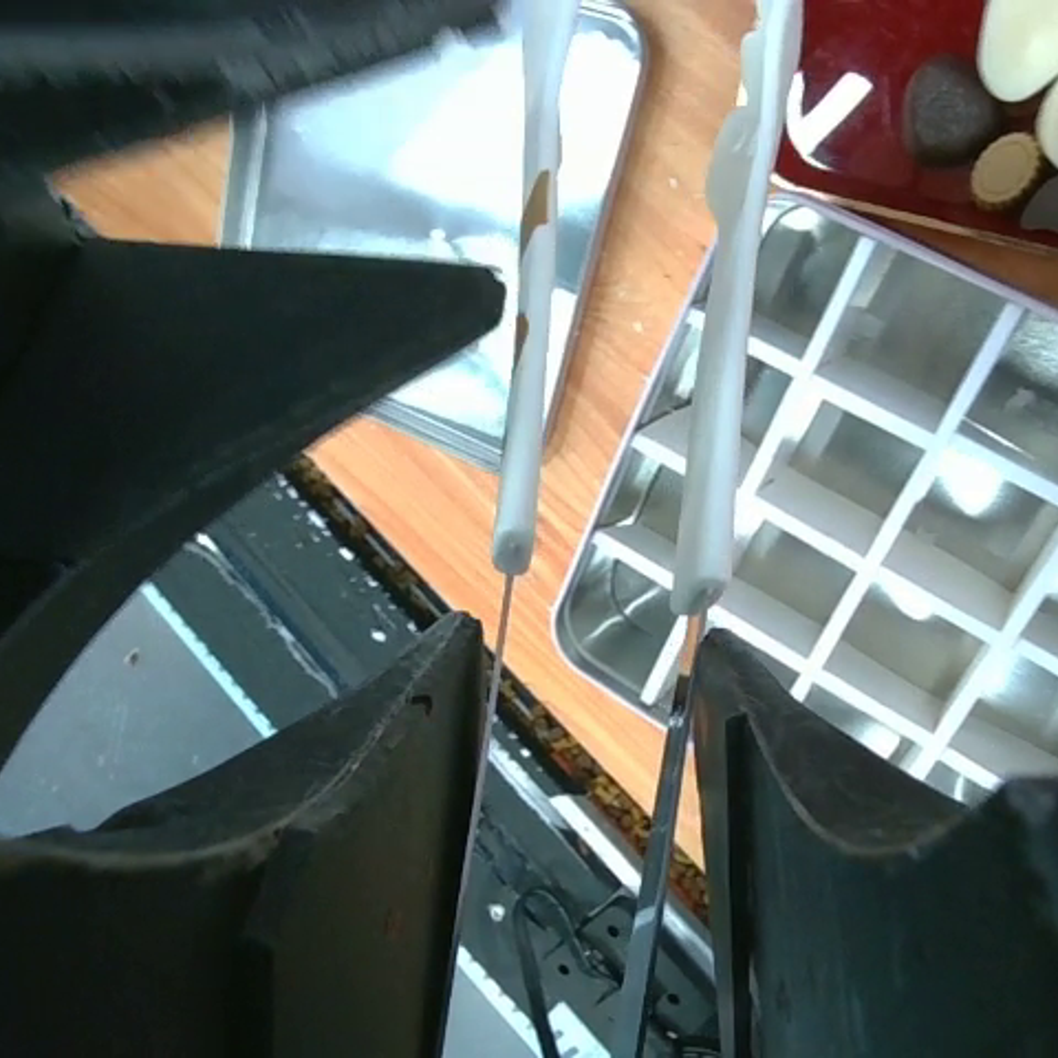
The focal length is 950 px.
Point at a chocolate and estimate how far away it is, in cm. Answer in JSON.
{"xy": [948, 111], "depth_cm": 28.9}
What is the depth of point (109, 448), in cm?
15.0
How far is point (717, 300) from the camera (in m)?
0.155
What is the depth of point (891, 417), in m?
0.285
